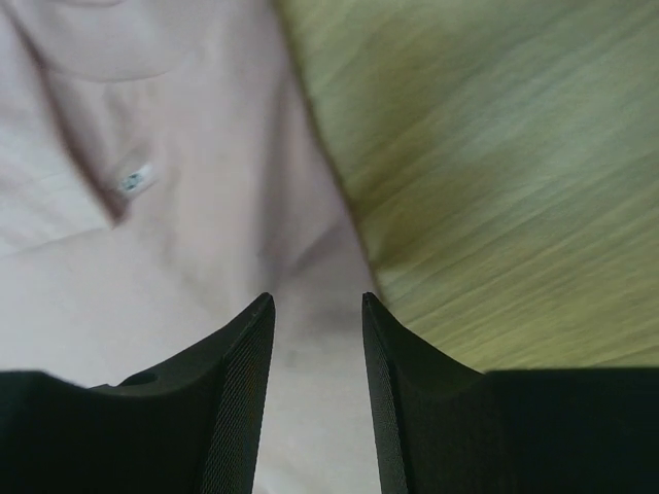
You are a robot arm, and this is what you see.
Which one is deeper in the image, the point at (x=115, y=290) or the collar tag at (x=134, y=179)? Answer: point at (x=115, y=290)
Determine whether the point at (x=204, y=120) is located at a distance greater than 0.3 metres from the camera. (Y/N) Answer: N
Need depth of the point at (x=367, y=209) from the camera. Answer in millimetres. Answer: 147
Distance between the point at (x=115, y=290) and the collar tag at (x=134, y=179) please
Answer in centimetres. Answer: 6.1
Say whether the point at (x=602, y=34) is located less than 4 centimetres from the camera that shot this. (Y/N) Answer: N
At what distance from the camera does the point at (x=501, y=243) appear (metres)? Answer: 0.144
